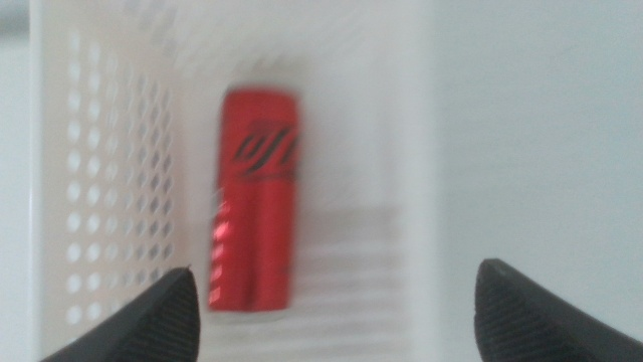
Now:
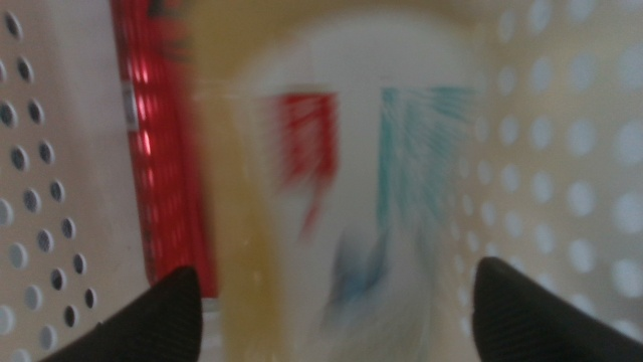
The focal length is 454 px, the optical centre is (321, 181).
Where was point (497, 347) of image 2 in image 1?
on the gripper
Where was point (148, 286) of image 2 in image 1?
[205, 314]
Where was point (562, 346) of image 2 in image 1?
on the gripper
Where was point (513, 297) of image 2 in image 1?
on the gripper
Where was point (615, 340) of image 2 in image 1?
on the gripper
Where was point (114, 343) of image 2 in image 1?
on the gripper
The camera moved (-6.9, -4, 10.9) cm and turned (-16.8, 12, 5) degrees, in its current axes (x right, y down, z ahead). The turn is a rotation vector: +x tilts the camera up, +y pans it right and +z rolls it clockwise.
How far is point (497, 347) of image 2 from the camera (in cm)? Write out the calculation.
In image 1: it moves with the camera, so can't triangulate
Depth by eye: about 10.6 cm
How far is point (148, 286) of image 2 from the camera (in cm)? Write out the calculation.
In image 1: (205, 314)
Lens distortion: small
Corrected for the turn = (205, 314) rotated by (16.8, -12, -5) degrees = (111, 196)
Disparity in y = 196 - 286 = -90 px
Pixels from centre = 196 - 181 = 15 px
Depth = (focal length * move down - pixels from centre * move ahead) / disparity = (454 * (-4) - 15 * 10.9) / (-90) = (-1816 - 163.5) / (-90) = -1979.5 / (-90) = 22.0 cm
